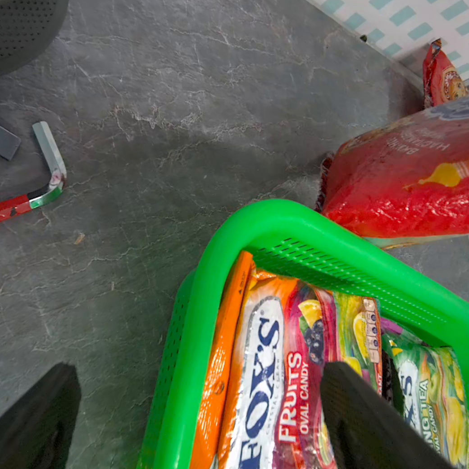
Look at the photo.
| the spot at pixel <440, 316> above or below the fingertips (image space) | above |
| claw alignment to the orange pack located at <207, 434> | 0.6 centimetres to the right, 7.2 centimetres down |
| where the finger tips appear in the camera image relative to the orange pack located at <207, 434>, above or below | above |
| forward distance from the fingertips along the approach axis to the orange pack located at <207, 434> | 2.5 centimetres |
